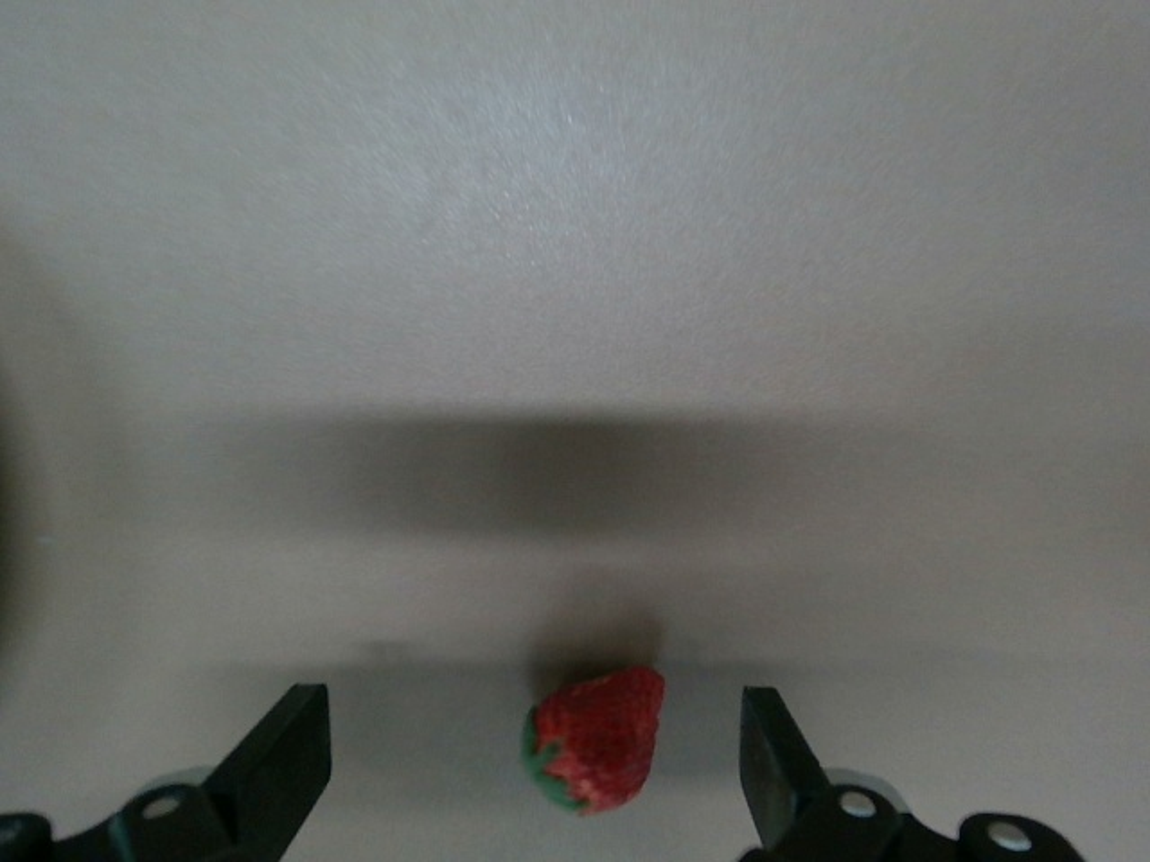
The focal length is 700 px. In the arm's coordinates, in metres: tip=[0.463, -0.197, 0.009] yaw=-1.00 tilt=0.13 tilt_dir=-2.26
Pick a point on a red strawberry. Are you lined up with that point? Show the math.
Red strawberry: pixel (588, 737)
Where the gripper would land: (536, 702)
Offset right in the image ~ 0.012 m
Offset up in the image ~ 0.000 m
Image right, in the arm's axes = (cos(yaw), sin(yaw)) = (cos(-1.00), sin(-1.00)) = (0.540, -0.841)
Image up, in the arm's axes = (-sin(yaw), cos(yaw)) = (0.841, 0.540)
Move = offset right * image right + offset up * image up = 0.012 * (0.540, -0.841) + 0.000 * (0.841, 0.540) = (0.006, -0.010) m
Goal = tip + move = (0.463, -0.197) + (0.006, -0.010) = (0.469, -0.207) m
Distance to move = sqrt(0.006**2 + (-0.010)**2) = 0.012 m
Lined up (within 0.02 m)? 0.012 < 0.02, so yes
